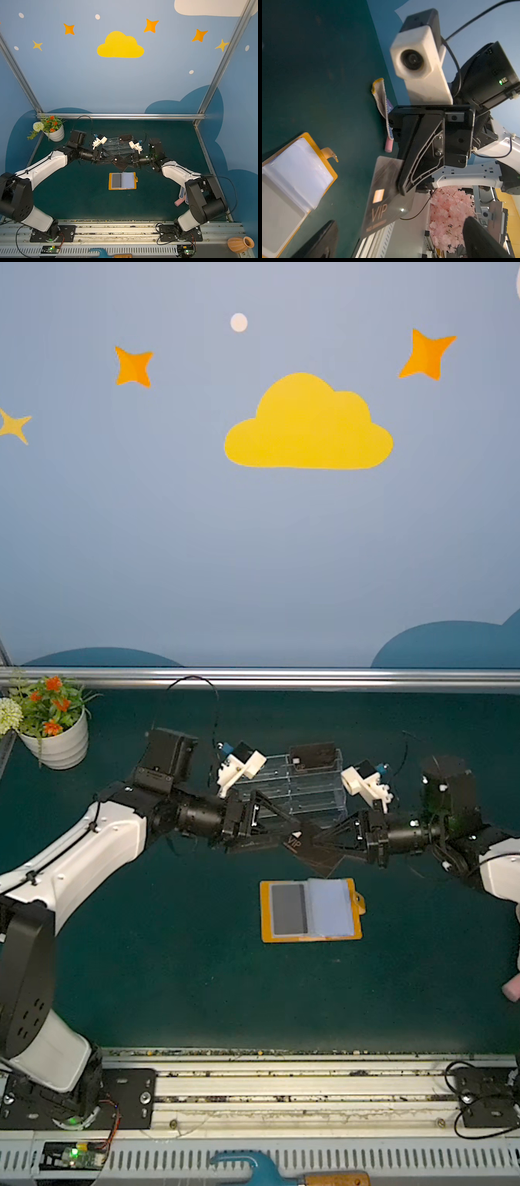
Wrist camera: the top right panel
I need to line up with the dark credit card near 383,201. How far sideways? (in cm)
Left: 1.1 cm
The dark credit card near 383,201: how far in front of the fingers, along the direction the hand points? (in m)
0.021 m
